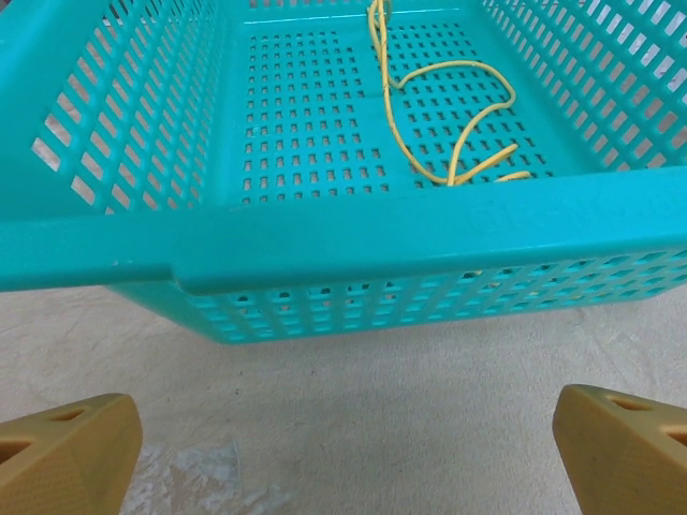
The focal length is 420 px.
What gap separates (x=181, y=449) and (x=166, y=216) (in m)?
0.11

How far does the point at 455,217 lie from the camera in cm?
6.9

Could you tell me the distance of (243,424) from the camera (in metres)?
0.15

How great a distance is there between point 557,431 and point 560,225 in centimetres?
5.3

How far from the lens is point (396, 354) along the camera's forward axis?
0.548 feet

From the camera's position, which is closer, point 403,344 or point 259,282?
point 259,282

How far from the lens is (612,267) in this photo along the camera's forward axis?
0.403 feet

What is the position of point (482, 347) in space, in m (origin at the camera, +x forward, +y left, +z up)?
(0.168, -0.058, -0.037)

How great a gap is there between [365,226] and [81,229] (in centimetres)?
4.6

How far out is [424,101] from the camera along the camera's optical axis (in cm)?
26.6

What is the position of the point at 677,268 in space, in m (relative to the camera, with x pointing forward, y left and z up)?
(0.136, -0.111, -0.005)

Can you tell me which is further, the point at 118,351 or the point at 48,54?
the point at 118,351

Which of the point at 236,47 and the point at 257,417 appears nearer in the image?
the point at 257,417

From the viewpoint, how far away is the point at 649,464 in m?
0.07

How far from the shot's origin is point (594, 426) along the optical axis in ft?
0.26

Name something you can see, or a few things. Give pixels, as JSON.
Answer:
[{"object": "yellow cable", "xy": [451, 65]}]

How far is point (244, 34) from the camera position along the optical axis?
1.066 feet

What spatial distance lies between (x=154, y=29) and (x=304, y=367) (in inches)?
6.55
